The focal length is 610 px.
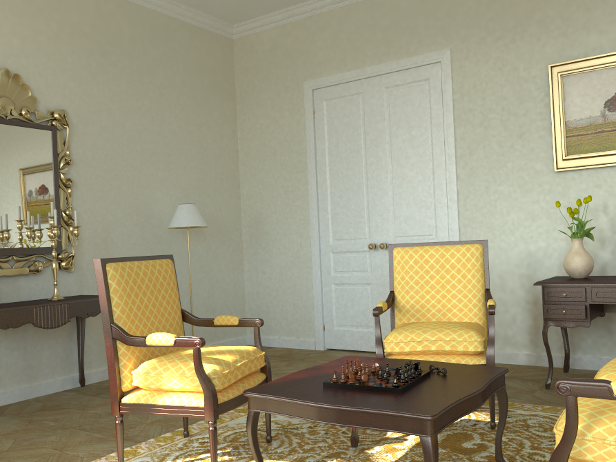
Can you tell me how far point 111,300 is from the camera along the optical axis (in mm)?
3043

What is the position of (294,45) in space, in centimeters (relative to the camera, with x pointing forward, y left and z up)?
(654, 14, 197)

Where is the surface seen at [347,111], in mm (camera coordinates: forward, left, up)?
(6195, -397, 1207)

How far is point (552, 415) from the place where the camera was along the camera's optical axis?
3.67m

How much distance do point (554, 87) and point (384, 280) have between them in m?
2.29

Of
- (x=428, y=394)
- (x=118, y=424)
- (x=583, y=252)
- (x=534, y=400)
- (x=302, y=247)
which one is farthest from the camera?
(x=302, y=247)

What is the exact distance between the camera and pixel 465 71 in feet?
17.9

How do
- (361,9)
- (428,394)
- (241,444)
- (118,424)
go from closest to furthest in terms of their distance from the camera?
(428,394) → (118,424) → (241,444) → (361,9)

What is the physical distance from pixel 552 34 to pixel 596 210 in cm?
149

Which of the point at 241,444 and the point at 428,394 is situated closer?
the point at 428,394

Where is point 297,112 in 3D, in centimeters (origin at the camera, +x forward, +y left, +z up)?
(653, 11, 126)

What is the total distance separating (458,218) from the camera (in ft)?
18.1

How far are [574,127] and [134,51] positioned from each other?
4004 millimetres

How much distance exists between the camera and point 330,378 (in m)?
2.67

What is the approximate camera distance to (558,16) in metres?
5.02

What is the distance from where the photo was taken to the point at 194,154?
21.1 ft

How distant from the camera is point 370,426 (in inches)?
88.9

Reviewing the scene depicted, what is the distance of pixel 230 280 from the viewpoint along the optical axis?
22.3ft

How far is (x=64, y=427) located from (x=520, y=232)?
383 centimetres

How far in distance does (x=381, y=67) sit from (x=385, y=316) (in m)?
2.41

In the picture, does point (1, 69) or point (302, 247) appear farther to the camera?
point (302, 247)

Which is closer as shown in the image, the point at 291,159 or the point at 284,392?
the point at 284,392

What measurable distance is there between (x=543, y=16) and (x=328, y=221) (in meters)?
2.73
